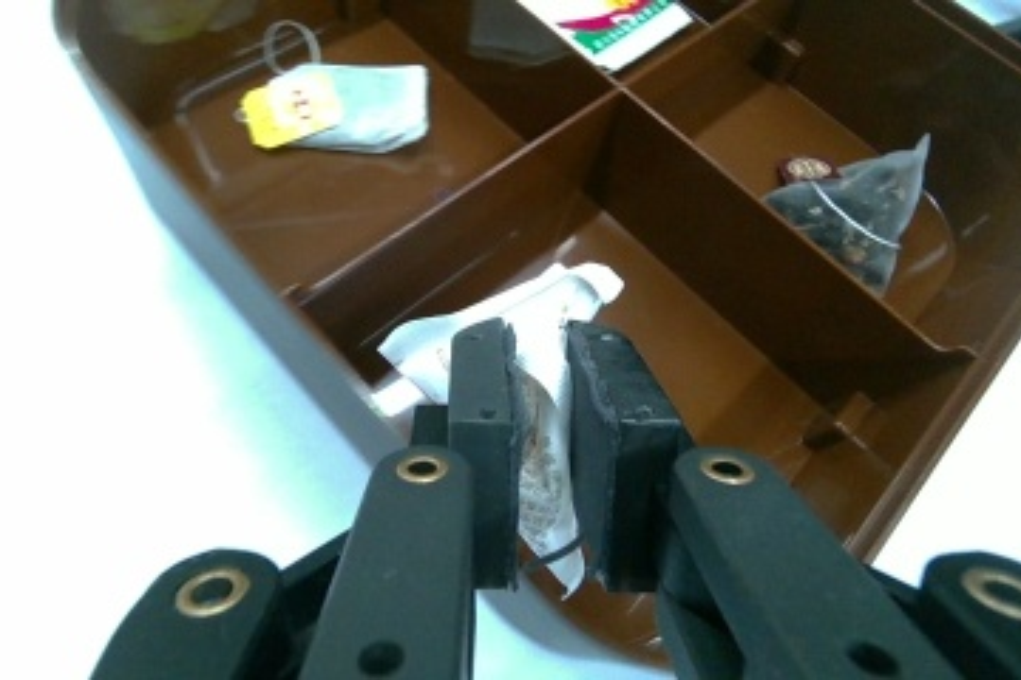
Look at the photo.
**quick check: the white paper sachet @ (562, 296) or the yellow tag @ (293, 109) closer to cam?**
The white paper sachet.

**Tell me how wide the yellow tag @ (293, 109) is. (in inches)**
1.3 in.

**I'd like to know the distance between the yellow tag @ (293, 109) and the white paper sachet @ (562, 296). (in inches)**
6.2 in.

